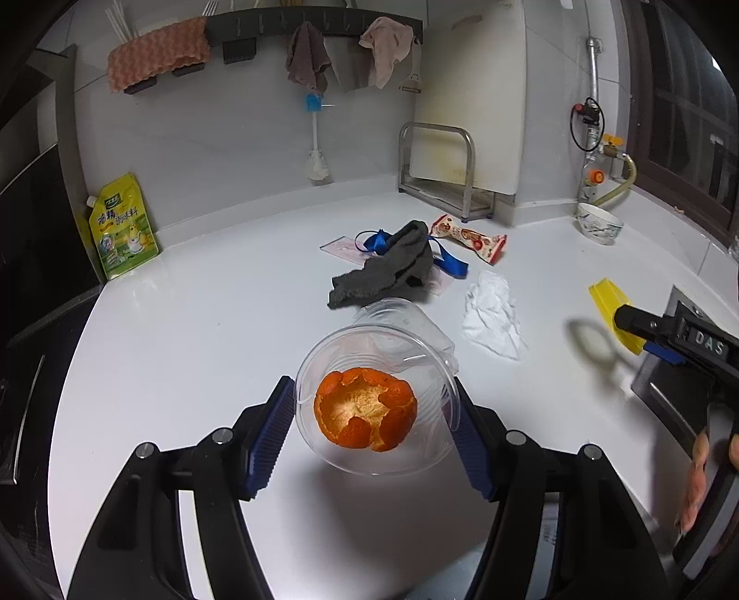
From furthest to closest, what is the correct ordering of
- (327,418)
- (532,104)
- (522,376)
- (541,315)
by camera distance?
(532,104) → (541,315) → (522,376) → (327,418)

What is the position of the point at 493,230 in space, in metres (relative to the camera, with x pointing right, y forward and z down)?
(0.217, 0.449, -0.139)

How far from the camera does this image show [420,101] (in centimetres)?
47.1

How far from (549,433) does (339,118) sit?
59.0 cm

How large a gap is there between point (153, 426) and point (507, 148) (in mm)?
550

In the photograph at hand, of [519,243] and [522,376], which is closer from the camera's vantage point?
[522,376]

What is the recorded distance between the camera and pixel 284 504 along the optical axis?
0.459 feet

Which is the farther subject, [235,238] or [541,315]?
[235,238]

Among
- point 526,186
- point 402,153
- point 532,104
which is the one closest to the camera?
point 532,104

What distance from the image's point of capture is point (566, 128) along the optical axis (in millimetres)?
397

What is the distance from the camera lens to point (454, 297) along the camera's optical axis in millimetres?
299

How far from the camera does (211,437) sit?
0.230 feet

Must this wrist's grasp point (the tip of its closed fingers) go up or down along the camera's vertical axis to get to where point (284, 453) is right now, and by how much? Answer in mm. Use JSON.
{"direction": "down", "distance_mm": 63}

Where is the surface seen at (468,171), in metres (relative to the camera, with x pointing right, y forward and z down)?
(0.164, 0.410, -0.230)

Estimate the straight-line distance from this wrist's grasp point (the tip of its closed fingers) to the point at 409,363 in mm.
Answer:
27

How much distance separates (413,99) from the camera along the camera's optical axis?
490mm

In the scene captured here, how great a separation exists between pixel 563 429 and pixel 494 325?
0.115 m

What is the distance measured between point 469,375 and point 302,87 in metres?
0.539

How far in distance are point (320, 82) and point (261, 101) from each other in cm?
11.8

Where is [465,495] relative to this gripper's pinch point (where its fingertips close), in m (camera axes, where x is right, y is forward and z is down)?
(0.061, 0.012, 0.082)

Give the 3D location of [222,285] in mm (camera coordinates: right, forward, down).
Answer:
(-188, 328, -31)

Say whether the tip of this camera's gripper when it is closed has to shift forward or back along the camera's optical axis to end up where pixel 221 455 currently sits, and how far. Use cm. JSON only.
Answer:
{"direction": "back", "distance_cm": 6.7}

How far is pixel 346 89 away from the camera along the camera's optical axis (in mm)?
421

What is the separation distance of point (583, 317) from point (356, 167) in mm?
505

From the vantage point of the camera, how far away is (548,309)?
0.282 m

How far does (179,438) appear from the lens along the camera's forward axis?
0.548 feet
